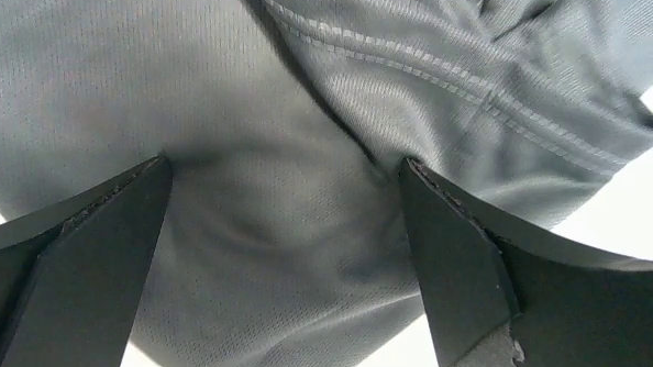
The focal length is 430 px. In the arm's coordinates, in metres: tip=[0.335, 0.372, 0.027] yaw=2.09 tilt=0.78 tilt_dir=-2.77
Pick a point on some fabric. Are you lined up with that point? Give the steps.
Fabric: at (279, 49)
Where the gripper would land, going straight down: (281, 165)
Offset right in the picture ≈ -0.001 m
Offset up in the picture ≈ 0.041 m
Picture right, in the arm's axes = (cos(yaw), sin(yaw)) = (cos(2.09), sin(2.09)) = (-0.496, 0.868)
Picture up, in the arm's axes = (-sin(yaw), cos(yaw)) = (-0.868, -0.496)
Move = offset right × picture right + offset up × picture up = -0.001 × (-0.496, 0.868) + 0.041 × (-0.868, -0.496) = (-0.035, -0.021) m
Target = tip + move = (0.335, 0.372) + (-0.035, -0.021) = (0.300, 0.351) m
Length of the move = √((-0.035)² + (-0.021)²) = 0.041 m
Lined up (within 0.02 m)? 0.041 ≥ 0.02, so no
